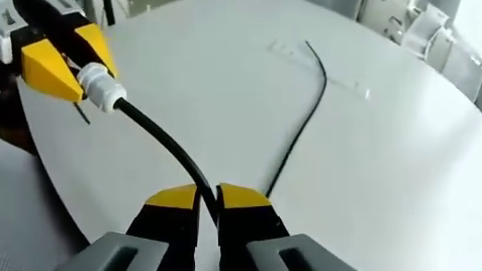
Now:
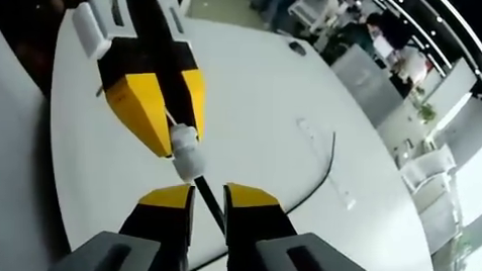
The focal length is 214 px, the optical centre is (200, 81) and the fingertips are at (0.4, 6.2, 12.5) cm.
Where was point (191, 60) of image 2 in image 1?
[84, 20]
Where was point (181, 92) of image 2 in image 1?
[80, 45]
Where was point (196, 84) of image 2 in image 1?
[93, 34]
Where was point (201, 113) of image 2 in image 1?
[106, 53]
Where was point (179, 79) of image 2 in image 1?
[74, 36]
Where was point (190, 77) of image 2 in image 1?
[84, 31]
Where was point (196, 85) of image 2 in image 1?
[93, 35]
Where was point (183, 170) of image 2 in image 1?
[97, 100]
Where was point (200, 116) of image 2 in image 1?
[106, 56]
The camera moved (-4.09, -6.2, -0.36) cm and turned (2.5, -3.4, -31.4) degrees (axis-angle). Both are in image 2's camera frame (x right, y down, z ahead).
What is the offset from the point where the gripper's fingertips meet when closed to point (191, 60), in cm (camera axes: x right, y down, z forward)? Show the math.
In image 1: (84, 20)
Lens distortion: too large to triangulate
Depth ≈ 14.7 cm
Right of the camera = (x − centre x) × depth ÷ focal length = (191 − 200) × 14.7 ÷ 214 = -0.6 cm
Down from the camera = (y − centre y) × depth ÷ focal length = (60 − 81) × 14.7 ÷ 214 = -1.4 cm
Offset = (right, down, depth) − fingertips = (-0.6, -1.4, 14.7) − (0.4, 6.2, 12.5) = (-1.0, -7.6, 2.2) cm
Would closing now pinch that exact spot? no
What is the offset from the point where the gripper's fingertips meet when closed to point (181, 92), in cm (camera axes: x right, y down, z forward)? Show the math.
In image 1: (80, 45)
Lens distortion: too large to triangulate
Depth ≈ 13.3 cm
Right of the camera = (x − centre x) × depth ÷ focal length = (181 − 200) × 13.3 ÷ 214 = -1.2 cm
Down from the camera = (y − centre y) × depth ÷ focal length = (92 − 81) × 13.3 ÷ 214 = 0.7 cm
Offset = (right, down, depth) − fingertips = (-1.2, 0.7, 13.3) − (0.4, 6.2, 12.5) = (-1.6, -5.5, 0.8) cm
Would closing now pinch that exact spot? no
